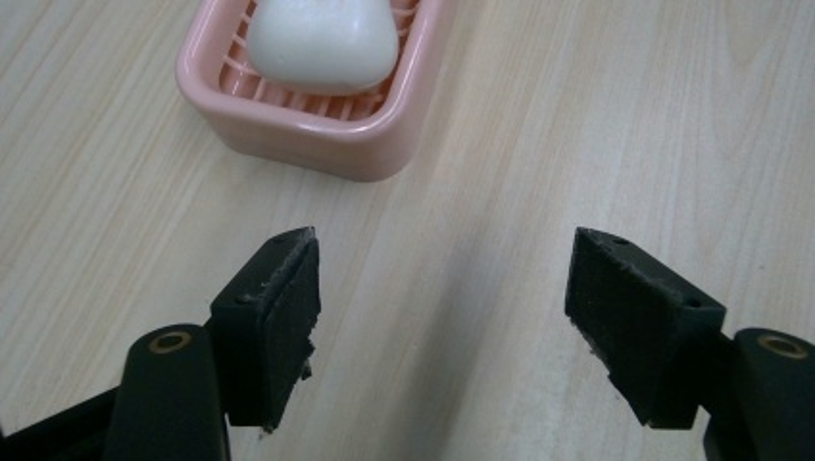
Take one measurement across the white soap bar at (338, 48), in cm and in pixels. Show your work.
Actual span ≈ 4.8 cm
Endpoints: (248, 48), (396, 48)
Span in pixels = 396 − 248 = 148 px
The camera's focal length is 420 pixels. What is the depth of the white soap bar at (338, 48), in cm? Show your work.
Depth = focal length × actual span / span in pixels = 420 × 4.8 / 148 = 13.6 cm
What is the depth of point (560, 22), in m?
0.18
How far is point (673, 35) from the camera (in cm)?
17.6
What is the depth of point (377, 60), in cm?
13.5
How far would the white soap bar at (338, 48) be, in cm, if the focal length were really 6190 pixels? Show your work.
Depth = focal length × actual span / span in pixels = 6190 × 4.8 / 148 = 200.8 cm
